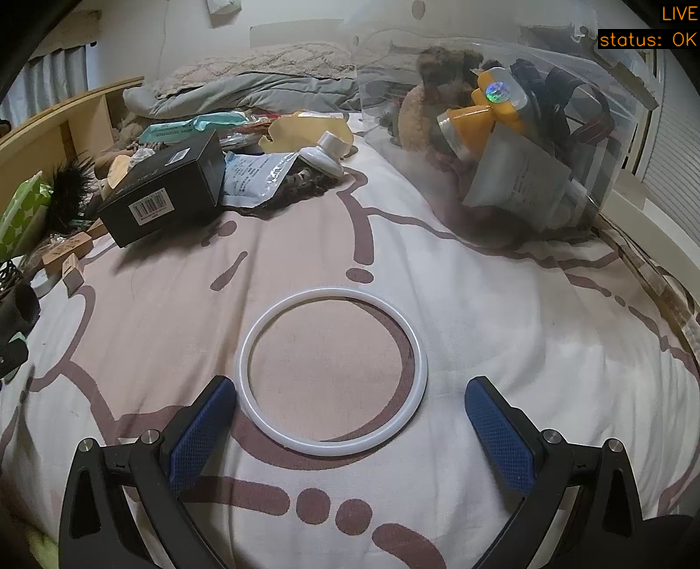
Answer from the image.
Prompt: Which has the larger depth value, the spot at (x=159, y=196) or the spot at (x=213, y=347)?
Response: The spot at (x=159, y=196)

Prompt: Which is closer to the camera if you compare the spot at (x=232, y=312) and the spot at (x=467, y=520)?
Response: The spot at (x=467, y=520)

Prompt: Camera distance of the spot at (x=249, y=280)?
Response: ~0.144 m

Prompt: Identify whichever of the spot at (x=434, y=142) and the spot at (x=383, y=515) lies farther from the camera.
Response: The spot at (x=434, y=142)

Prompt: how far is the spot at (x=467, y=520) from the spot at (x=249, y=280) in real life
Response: ~0.154 m

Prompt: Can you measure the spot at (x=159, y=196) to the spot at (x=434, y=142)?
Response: ~0.224 m

